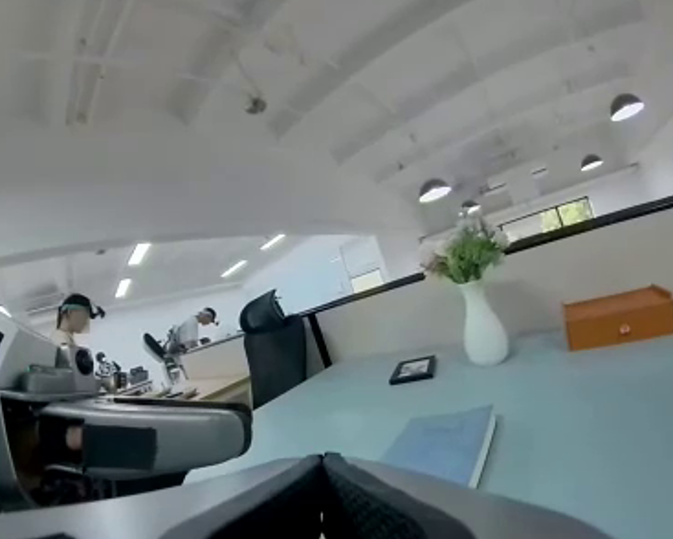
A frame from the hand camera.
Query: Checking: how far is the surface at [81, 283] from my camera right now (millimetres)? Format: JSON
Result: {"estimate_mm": 3736}
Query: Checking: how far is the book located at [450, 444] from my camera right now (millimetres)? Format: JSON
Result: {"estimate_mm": 311}
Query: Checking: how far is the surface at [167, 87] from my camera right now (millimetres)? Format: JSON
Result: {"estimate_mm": 2395}
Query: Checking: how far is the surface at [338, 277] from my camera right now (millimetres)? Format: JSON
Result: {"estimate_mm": 6110}
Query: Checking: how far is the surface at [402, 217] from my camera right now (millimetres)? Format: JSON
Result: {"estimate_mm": 5750}
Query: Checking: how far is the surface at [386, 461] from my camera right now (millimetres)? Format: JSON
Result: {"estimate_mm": 330}
